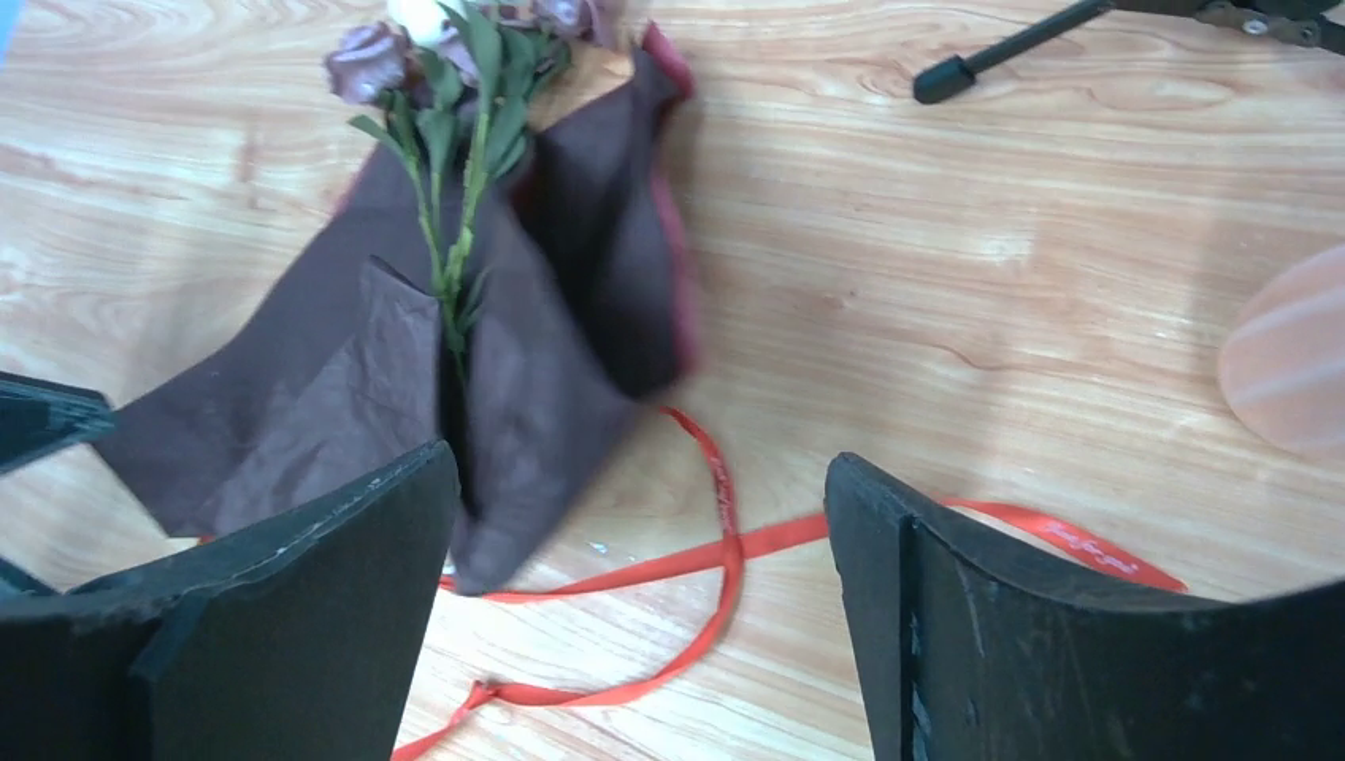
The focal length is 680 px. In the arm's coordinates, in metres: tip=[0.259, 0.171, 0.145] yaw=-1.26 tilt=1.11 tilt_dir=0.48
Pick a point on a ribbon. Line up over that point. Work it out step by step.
Ribbon: pixel (725, 554)
Spot straight below the gripper: (765, 486)
Error right in the image ≈ -0.018 m
Error up in the image ≈ -0.027 m
Image right, in the arm's axes = (cos(yaw), sin(yaw)) = (cos(-1.26), sin(-1.26)) = (0.306, -0.952)
Image up, in the arm's axes = (-sin(yaw), cos(yaw)) = (0.952, 0.306)
Move = error right × image right + error up × image up = -0.018 × (0.306, -0.952) + (-0.027) × (0.952, 0.306) = (-0.031, 0.009) m
Target = tip + move = (0.259, 0.171) + (-0.031, 0.009) = (0.228, 0.180) m
Length of the move = √((-0.031)² + 0.009²) = 0.032 m
Lined up to begin with (within 0.02 m)? 0.032 ≥ 0.02, so no
